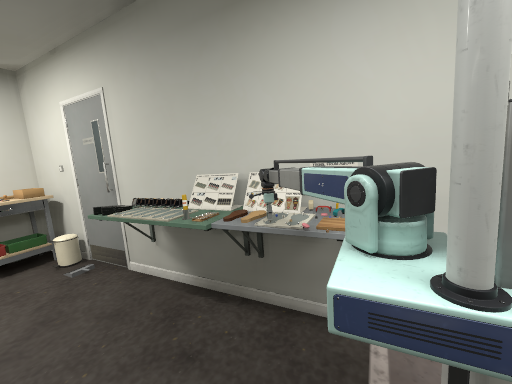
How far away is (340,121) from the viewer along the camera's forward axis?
1458 mm

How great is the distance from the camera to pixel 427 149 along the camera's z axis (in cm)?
128.0

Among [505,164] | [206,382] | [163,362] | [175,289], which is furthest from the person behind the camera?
[175,289]

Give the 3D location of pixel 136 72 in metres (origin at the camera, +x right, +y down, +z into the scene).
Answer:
(-1.131, -1.131, 2.197)

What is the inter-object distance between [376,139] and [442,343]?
4.164ft

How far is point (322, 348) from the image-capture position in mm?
1430

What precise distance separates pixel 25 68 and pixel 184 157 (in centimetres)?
299.1

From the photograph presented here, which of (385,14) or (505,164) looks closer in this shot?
(505,164)

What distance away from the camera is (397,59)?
127.8 cm

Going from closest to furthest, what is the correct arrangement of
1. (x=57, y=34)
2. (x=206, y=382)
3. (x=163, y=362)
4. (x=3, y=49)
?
(x=206, y=382)
(x=163, y=362)
(x=57, y=34)
(x=3, y=49)

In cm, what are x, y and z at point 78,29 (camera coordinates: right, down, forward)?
(-185.0, -169.4, 241.9)

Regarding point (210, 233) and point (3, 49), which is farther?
point (3, 49)

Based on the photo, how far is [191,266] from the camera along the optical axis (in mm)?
2275

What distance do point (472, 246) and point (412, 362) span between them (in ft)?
4.716

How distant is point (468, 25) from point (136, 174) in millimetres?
2626

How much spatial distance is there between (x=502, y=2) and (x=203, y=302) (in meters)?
2.206

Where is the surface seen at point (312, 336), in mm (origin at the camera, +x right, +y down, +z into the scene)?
(372, 953, 1530)

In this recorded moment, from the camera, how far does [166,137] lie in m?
2.154

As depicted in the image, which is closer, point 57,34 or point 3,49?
point 57,34

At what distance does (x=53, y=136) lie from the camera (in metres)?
3.074

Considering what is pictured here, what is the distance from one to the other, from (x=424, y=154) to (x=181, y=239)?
2053 millimetres

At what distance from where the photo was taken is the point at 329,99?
1.467 m

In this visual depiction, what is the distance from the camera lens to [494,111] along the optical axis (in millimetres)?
282
